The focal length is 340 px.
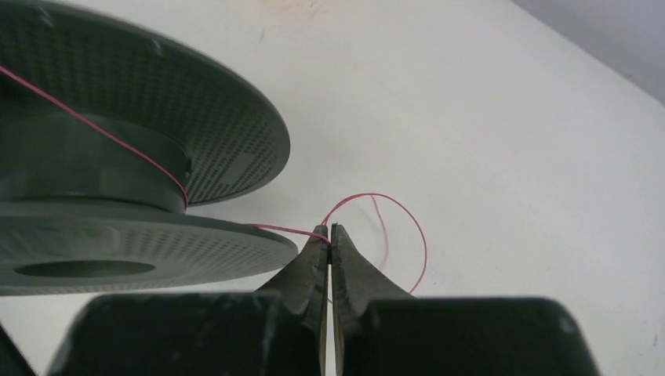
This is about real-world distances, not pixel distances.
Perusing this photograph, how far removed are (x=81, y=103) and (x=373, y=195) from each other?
0.275 m

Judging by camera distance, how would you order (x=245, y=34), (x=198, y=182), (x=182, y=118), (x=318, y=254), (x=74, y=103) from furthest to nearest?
(x=245, y=34) → (x=198, y=182) → (x=182, y=118) → (x=74, y=103) → (x=318, y=254)

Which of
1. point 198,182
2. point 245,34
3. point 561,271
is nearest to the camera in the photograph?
point 198,182

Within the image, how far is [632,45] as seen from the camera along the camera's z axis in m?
0.446

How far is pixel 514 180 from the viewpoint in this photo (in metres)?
0.384

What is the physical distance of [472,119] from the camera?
41.0 cm

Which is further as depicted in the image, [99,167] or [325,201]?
[325,201]

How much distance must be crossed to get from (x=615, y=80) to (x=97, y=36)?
57.8cm

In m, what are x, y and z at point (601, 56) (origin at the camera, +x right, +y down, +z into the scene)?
(0.378, -0.190, 0.471)

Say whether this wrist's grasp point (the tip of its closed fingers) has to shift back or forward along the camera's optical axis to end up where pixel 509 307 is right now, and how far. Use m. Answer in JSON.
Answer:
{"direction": "back", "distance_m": 0.117}

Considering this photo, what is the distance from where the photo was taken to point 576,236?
365 mm

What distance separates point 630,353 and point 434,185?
0.245m

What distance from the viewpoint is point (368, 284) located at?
0.267ft

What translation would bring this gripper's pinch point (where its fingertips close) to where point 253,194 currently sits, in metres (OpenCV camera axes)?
(-0.082, -0.014, 0.206)

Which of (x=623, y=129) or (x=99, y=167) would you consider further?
(x=623, y=129)

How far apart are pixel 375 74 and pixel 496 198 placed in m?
0.208

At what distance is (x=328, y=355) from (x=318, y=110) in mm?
348

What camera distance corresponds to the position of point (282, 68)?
0.417m

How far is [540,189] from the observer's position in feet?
1.257

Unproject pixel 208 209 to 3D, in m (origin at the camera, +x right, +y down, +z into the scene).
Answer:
(-0.128, 0.019, 0.346)

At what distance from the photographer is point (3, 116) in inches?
5.14

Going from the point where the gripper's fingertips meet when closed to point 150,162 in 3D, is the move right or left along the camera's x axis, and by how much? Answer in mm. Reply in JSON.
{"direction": "left", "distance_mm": 85}

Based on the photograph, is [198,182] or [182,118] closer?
[182,118]

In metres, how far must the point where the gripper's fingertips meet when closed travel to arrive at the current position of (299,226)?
0.202

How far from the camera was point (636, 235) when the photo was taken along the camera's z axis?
0.371 m

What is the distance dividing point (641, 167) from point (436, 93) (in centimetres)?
26.0

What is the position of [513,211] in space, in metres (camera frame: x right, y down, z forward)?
(0.198, 0.022, 0.371)
